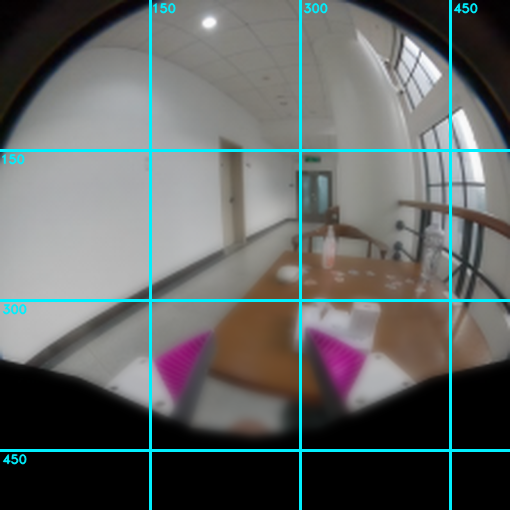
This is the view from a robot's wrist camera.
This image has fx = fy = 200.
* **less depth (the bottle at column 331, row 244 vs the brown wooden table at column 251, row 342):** The brown wooden table.
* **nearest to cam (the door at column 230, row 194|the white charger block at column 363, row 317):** The white charger block.
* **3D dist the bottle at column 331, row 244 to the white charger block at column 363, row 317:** 1.4 ft.
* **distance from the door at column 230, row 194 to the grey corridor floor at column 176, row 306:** 9.1 ft.
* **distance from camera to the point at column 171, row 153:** 6.8 ft.
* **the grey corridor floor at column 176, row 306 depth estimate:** 5.8 ft.
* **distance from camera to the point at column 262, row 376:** 0.9 ft.
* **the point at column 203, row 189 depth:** 9.2 ft.
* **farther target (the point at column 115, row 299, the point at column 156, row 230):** The point at column 156, row 230.
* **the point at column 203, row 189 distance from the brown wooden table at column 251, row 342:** 9.2 ft.
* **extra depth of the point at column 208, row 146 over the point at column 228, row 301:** 2.9 ft.
